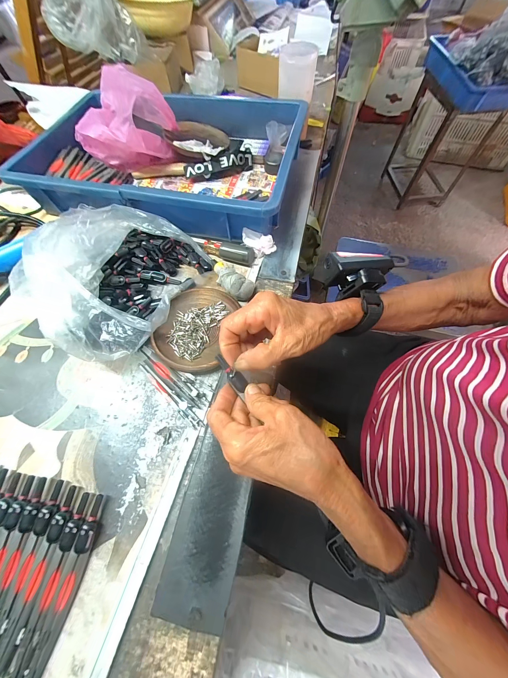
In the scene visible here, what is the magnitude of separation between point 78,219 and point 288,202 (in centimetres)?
31.1

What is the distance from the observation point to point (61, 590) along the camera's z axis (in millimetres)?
203

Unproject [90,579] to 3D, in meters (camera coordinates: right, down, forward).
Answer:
(-0.141, 0.208, 0.211)

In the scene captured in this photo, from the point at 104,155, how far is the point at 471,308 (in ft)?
1.986

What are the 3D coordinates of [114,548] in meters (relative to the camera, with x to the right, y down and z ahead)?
(-0.126, 0.188, 0.220)

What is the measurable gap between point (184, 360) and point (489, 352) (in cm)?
30.0

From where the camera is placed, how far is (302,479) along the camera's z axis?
0.160m

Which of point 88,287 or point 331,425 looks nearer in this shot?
point 88,287

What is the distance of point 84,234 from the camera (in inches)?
12.43

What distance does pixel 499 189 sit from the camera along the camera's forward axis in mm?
1329

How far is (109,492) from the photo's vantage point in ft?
0.789

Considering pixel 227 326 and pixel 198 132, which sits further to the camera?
pixel 198 132

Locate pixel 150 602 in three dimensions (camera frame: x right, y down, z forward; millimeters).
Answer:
(-87, 221, 205)

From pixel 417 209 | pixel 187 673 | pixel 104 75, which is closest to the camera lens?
pixel 187 673

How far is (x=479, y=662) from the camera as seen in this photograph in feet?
0.464

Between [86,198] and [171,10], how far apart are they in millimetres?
606

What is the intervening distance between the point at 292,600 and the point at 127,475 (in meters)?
0.331

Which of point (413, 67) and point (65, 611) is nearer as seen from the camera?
point (65, 611)

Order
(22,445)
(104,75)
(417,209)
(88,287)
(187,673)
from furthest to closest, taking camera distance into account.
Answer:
(417,209) > (104,75) > (88,287) > (22,445) > (187,673)

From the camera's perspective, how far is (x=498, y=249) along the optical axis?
45.18 inches

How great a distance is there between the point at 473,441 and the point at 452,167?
1994 mm

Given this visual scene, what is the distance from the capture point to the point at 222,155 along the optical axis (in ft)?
1.414

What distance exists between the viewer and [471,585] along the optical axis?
179 mm
